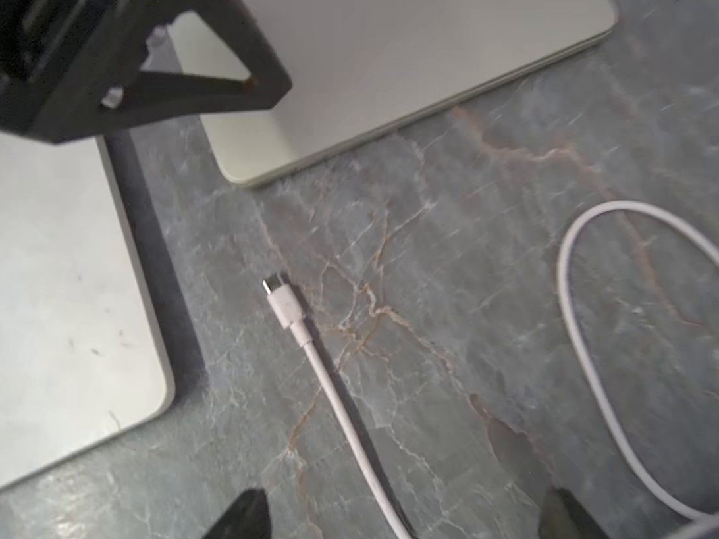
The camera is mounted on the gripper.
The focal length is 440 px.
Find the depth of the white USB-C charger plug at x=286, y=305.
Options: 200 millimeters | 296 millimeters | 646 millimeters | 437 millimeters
200 millimeters
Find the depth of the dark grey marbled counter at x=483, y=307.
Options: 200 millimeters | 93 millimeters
200 millimeters
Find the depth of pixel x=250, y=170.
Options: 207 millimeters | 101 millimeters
207 millimeters
